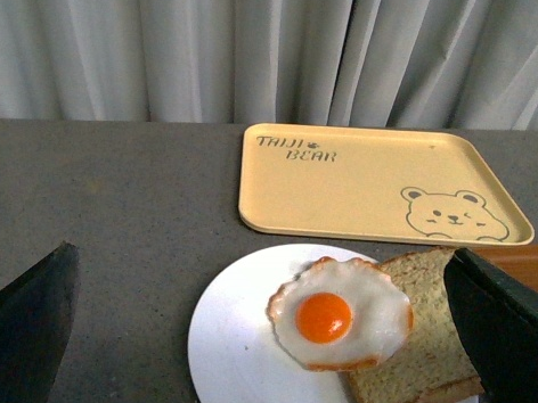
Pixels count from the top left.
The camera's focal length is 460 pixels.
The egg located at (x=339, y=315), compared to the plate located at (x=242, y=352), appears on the right side in the image.
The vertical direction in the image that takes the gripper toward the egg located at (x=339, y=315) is down.
